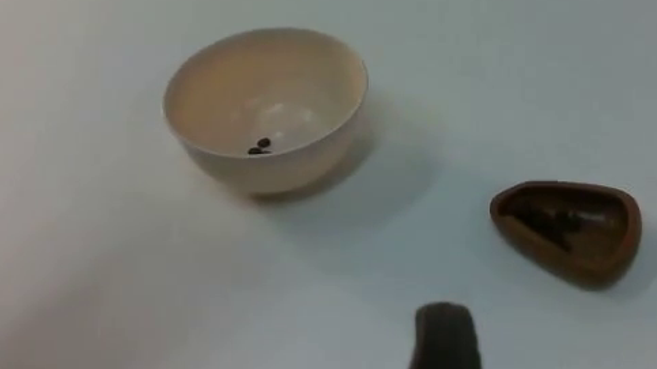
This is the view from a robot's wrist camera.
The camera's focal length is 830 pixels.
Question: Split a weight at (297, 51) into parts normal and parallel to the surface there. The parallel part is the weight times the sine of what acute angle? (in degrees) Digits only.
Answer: 75

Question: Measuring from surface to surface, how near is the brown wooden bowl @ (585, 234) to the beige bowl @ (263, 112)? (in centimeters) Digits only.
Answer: 9.8

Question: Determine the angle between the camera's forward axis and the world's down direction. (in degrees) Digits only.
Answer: 46

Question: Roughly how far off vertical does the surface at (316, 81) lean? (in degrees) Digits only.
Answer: 19

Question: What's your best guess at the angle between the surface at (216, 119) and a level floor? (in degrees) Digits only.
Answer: 56

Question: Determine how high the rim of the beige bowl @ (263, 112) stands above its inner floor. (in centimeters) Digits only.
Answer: 6.5

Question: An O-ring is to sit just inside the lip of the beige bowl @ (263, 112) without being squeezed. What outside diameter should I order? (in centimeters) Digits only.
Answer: 13.8

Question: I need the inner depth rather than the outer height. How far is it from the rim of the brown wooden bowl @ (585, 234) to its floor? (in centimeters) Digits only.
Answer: 2.0

